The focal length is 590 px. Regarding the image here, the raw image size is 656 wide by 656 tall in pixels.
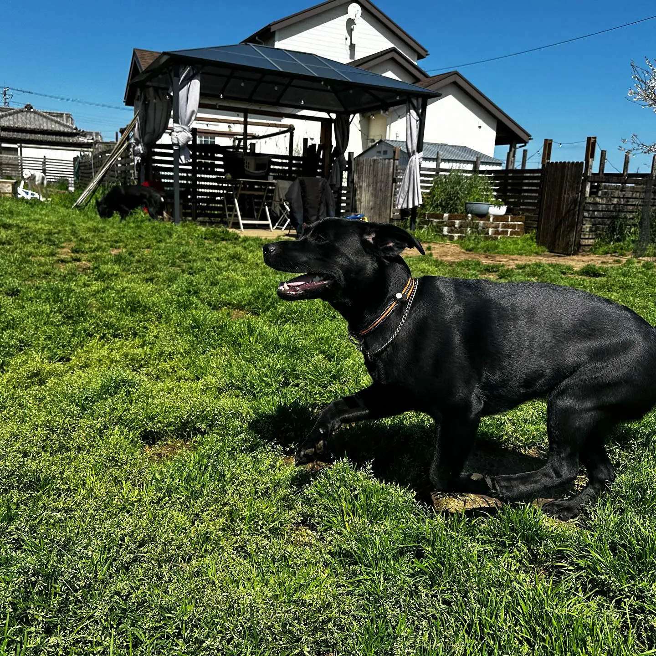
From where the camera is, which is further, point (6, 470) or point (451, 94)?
point (451, 94)

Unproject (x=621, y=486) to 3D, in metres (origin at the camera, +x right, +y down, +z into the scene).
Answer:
(1.46, 0.79, 2.92)

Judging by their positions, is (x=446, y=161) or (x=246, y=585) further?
(x=446, y=161)

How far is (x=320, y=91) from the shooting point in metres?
17.5

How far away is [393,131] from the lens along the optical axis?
28250 millimetres

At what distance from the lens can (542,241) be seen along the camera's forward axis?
14891 mm

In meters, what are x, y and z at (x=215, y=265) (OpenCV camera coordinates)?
(-1.63, -0.90, 8.49)

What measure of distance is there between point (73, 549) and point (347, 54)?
3060 cm

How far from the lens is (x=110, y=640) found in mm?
1946

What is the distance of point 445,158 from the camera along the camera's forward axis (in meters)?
26.9

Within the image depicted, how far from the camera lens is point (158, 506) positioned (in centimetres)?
271

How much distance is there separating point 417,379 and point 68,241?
8.60m

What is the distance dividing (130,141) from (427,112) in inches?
659

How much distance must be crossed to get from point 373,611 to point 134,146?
15545mm

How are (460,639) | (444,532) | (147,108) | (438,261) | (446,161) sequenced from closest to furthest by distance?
(460,639), (444,532), (438,261), (147,108), (446,161)

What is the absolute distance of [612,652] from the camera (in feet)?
6.40

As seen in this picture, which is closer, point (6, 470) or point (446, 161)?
point (6, 470)

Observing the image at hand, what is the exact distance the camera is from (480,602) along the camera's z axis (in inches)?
86.4

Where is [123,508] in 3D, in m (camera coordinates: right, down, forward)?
(-0.94, 0.83, 2.70)

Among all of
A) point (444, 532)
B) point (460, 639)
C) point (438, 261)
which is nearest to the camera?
point (460, 639)

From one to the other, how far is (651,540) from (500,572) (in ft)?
2.12

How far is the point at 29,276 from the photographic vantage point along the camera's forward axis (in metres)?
7.22

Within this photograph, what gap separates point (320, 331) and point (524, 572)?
339 cm
